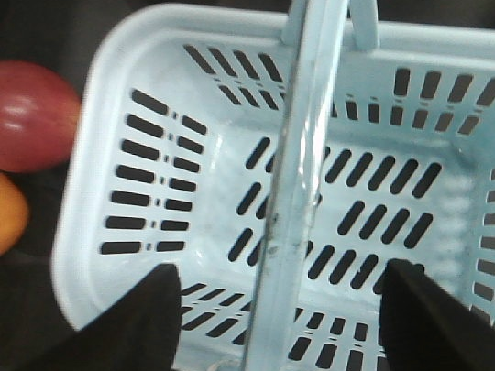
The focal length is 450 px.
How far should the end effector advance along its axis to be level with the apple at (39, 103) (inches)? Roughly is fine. 10 in
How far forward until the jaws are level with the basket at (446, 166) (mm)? 223 mm
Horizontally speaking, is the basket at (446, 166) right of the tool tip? yep
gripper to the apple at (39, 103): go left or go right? left
